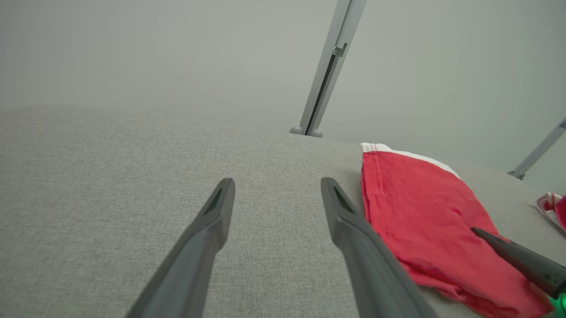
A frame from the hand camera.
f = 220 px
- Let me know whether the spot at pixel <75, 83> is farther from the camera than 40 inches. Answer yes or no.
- No
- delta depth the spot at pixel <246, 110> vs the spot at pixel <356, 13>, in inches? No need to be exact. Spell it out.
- Five inches
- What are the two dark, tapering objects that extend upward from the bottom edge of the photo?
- Gripper fingers
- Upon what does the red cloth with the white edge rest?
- The red cloth rests on a grey, textured surface.
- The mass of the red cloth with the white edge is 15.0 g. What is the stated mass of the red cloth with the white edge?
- 15.0 g
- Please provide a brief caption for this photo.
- Red cloth on a grey surface near a gripper
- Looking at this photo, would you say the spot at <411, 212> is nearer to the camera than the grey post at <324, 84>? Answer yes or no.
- Yes
